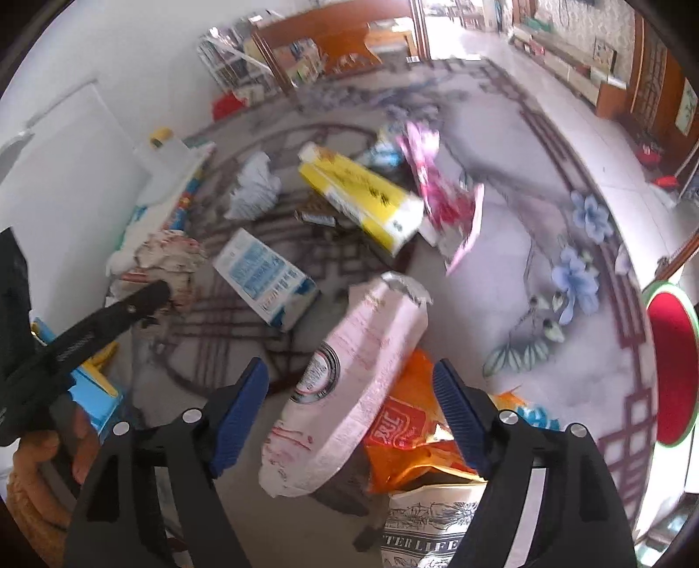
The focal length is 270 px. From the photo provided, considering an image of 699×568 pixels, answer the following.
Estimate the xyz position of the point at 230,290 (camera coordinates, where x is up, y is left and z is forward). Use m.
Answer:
(0.005, 0.138, 0.289)

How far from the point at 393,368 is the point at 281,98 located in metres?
0.637

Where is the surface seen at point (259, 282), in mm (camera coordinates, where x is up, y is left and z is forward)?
(10, 79, 226)

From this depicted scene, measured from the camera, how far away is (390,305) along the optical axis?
179mm

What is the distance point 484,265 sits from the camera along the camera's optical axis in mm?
213

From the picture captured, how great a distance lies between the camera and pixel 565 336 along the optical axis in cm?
16.6

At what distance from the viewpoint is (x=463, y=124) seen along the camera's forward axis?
290mm

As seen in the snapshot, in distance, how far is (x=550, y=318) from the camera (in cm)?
17.6

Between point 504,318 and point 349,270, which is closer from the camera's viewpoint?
point 504,318

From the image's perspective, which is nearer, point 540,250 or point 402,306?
point 402,306

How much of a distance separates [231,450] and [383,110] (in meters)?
0.449

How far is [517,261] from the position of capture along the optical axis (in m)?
0.204

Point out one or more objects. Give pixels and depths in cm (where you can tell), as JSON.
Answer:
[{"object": "printed bag", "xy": [428, 524]}, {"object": "orange snack bag", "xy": [415, 437], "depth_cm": 14.0}, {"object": "pink floral wrapper", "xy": [441, 196], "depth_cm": 22.0}, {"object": "blue-and-white box", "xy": [266, 279], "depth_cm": 22.5}, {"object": "pink Pocky wrapper", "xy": [349, 385], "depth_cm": 16.0}]

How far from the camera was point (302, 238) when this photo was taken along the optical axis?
0.284 metres

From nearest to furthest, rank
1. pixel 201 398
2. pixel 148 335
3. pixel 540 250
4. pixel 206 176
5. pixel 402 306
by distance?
pixel 402 306 < pixel 540 250 < pixel 201 398 < pixel 148 335 < pixel 206 176

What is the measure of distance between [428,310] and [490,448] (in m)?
0.155

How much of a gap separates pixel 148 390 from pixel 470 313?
398 mm

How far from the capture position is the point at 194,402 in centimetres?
24.6
